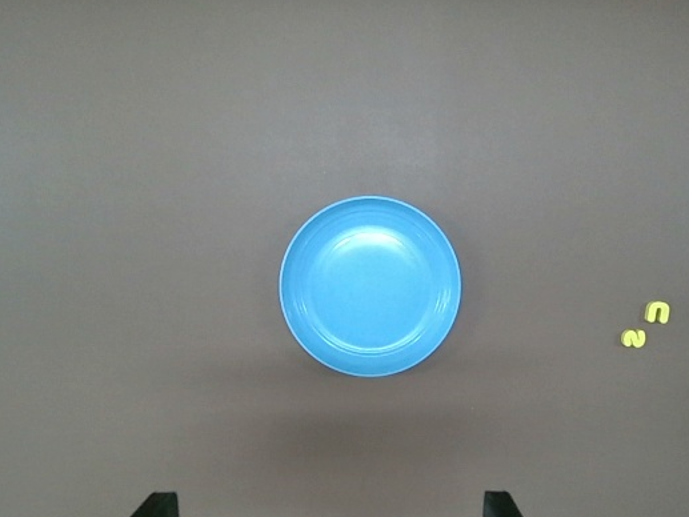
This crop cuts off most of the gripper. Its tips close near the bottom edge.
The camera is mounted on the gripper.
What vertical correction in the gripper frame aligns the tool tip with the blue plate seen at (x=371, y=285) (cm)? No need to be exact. Up 5cm.
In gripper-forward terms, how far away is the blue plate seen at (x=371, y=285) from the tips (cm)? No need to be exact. 42cm.
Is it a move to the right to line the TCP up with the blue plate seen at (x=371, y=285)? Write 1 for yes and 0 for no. 1
